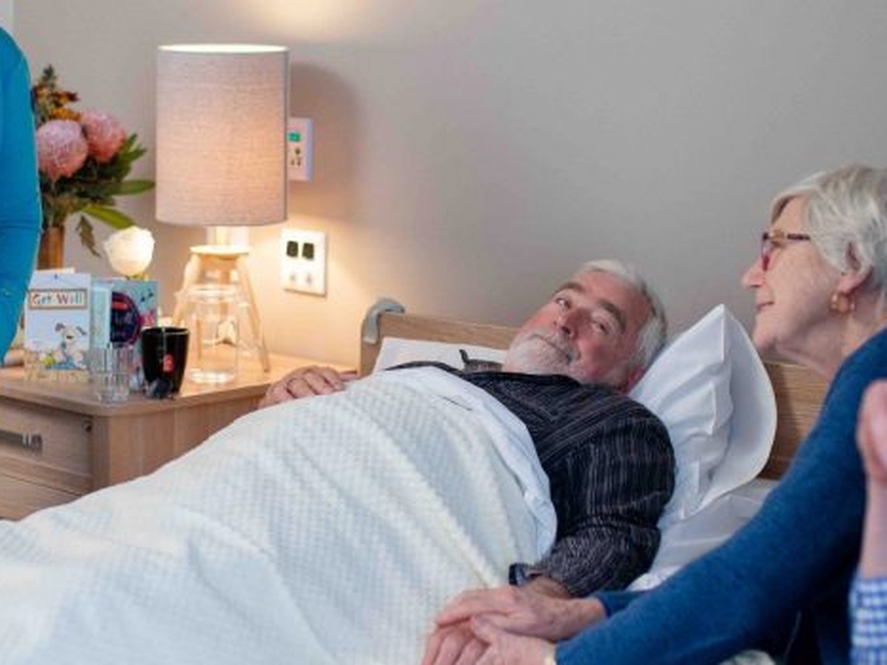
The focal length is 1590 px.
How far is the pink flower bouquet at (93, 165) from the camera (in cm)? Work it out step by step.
Edges: (40, 73), (50, 264)
Physical size ~ 38.2 cm
Size in pixels = sqrt((50 - 40)**2 + (264 - 73)**2) = 191 px
Distance from the camera = focal length * physical size / size in pixels = 1590 * 38.2 / 191 = 318.0 cm
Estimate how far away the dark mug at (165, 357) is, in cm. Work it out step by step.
Edges: (165, 325), (165, 398)
Physical size ~ 13.1 cm
Size in pixels = 398 - 325 = 73 px
Distance from the camera = focal length * physical size / size in pixels = 1590 * 13.1 / 73 = 285.3 cm
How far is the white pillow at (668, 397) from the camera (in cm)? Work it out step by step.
Edges: (713, 307), (667, 525)
Physical size ~ 33.4 cm
Size in pixels = sqrt((713 - 667)**2 + (525 - 307)**2) = 223 px
Distance from the camera = focal length * physical size / size in pixels = 1590 * 33.4 / 223 = 238.1 cm
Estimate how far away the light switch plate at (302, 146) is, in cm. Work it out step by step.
Edges: (300, 117), (300, 182)
Physical size ~ 13.1 cm
Size in pixels = 182 - 117 = 65 px
Distance from the camera = focal length * physical size / size in pixels = 1590 * 13.1 / 65 = 320.4 cm
